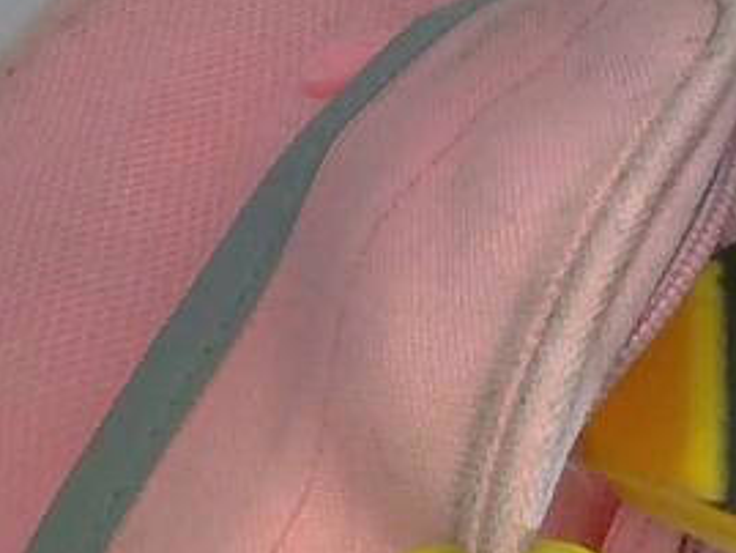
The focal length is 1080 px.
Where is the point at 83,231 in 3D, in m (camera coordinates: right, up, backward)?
(-0.046, 0.008, -0.181)

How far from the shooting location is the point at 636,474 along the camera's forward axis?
0.150 metres

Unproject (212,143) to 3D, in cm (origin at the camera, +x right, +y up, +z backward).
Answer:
(-2.6, 2.3, -18.4)

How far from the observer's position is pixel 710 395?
14.3cm

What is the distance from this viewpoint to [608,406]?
0.161 metres

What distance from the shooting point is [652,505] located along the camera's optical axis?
155mm

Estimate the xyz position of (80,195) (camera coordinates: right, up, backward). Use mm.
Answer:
(-47, 14, -183)

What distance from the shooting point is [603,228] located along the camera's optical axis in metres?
0.101

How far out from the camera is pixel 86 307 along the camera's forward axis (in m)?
0.177

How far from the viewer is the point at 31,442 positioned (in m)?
0.174

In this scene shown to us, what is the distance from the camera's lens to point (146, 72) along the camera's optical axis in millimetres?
191

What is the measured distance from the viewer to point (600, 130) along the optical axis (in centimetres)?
10.9
